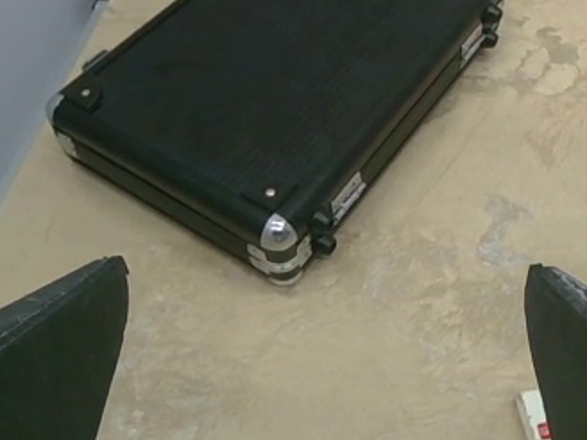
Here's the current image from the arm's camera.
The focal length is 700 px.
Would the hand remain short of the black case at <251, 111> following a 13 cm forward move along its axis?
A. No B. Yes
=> B
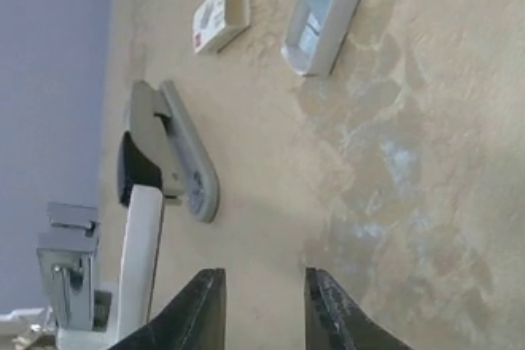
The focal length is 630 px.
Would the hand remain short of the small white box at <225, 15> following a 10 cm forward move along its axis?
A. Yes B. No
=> A
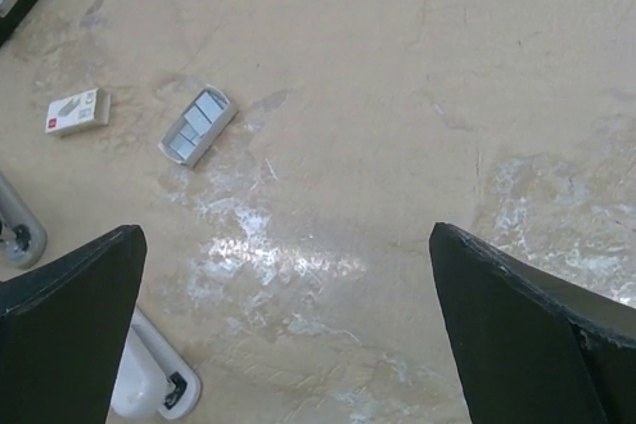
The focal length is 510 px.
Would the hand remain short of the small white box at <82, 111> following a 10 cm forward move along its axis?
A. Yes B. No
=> A
